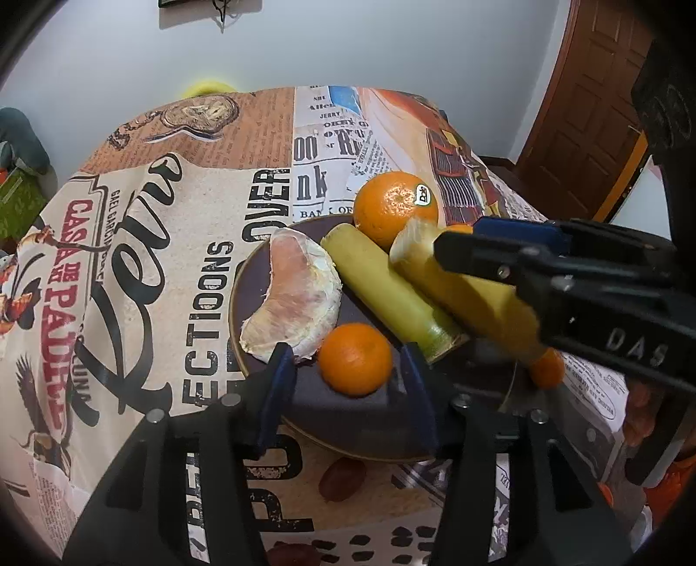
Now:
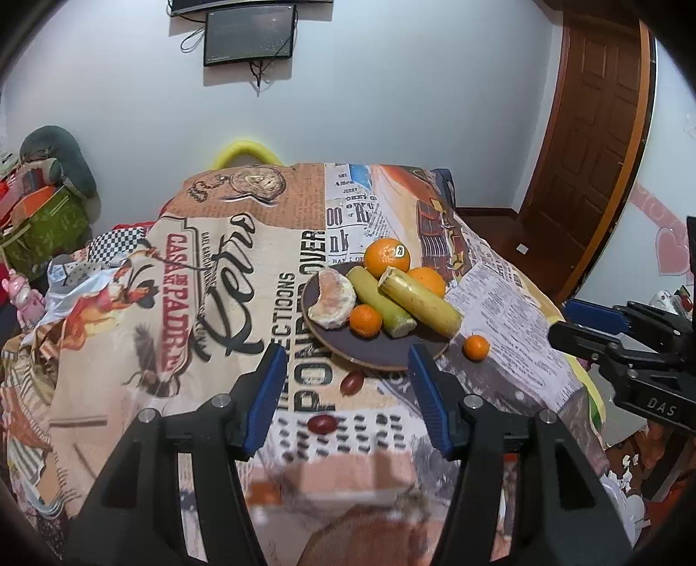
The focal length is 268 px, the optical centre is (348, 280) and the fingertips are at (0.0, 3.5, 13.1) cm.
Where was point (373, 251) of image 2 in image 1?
[372, 195]
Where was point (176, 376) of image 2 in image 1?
[64, 447]
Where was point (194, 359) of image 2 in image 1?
[75, 422]
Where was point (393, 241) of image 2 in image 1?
[409, 178]
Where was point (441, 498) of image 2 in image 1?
out of view
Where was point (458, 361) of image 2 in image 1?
[522, 395]
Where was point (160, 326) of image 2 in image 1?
[40, 358]
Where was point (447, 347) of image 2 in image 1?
[512, 378]
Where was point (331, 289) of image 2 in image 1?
[291, 273]
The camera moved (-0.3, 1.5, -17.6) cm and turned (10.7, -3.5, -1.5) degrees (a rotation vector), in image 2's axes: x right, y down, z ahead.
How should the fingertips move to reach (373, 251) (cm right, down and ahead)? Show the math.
Same point in image 1: (372, 195)
Lens distortion: too large to triangulate
Estimated depth: about 37.0 cm
Right of the camera = (x - centre x) * depth / focal length = (373 - 348) * 37.0 / 268 = 3.5 cm
Down from the camera = (y - centre y) * depth / focal length = (251 - 280) * 37.0 / 268 = -4.0 cm
From the fingertips = (right, down, depth) - fingertips = (3.5, -4.0, 37.0) - (0.0, 3.5, 13.1) = (3.5, -7.5, 23.9) cm
If I closed now, would that point be between the fingertips? no
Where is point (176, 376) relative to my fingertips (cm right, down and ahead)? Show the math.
Same point in image 1: (64, 447)
Lens distortion: too large to triangulate
Estimated depth: about 23.3 cm
Right of the camera: about -18.7 cm
Down from the camera: about 10.4 cm
From the fingertips = (right, down, depth) - fingertips = (-18.7, 10.4, 23.3) - (0.0, 3.5, 13.1) = (-18.7, 6.9, 10.2) cm
If I closed now, would that point be between the fingertips? no
